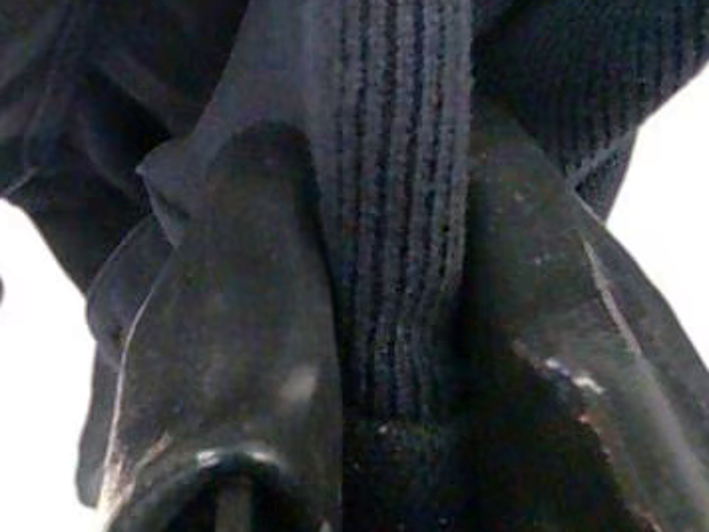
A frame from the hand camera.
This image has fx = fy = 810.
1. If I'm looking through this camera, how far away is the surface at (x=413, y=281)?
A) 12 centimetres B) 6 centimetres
B)
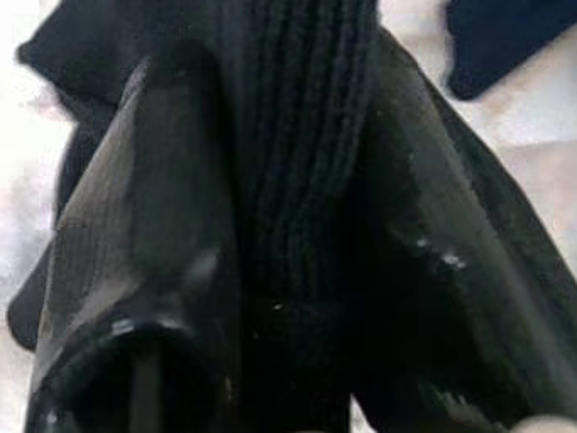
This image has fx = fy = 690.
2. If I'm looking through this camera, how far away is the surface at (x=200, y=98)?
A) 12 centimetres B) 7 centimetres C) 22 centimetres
B)
